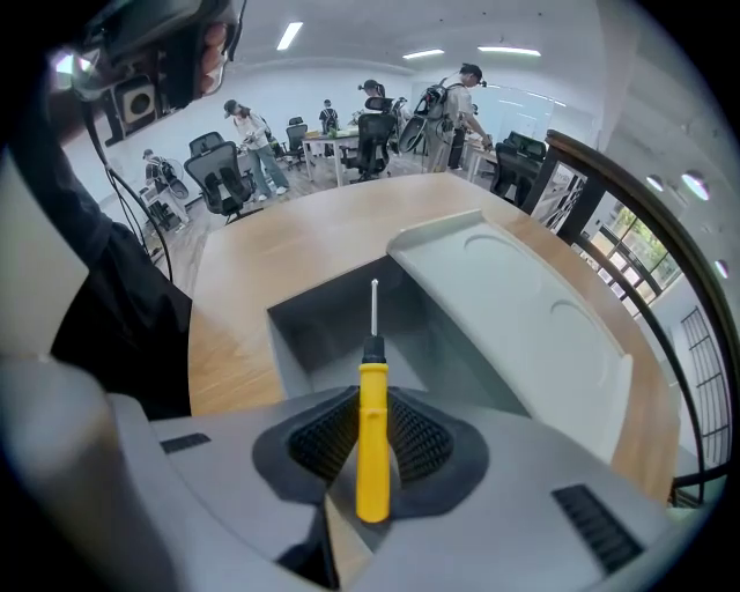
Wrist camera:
Tell me the distance between the camera and the screwdriver at (372, 430). Answer in inches. Number only.
Answer: 3.7
So is the grey box at (337, 318) further from the camera than 4 inches, would you say? Yes or no?
Answer: yes
The point at (352, 389) and the point at (245, 243): which of them is farther from the lens?
Answer: point at (245, 243)
Quick one: depth of the point at (463, 261), in inches? Number only.
Answer: 5.6
Given the point at (304, 184) and the point at (296, 294), return the one closer to the camera.
Answer: point at (296, 294)
The point at (249, 186) nearer to the lens than the point at (252, 259)? Yes or no?
Answer: no
Work out how far the screwdriver at (372, 430) is from the point at (304, 184). Answer in inches. Number only.
Answer: 140.5
Quick check: how far is the point at (352, 389) from the grey box at (337, 318), in inches? Number only.
Answer: 3.7
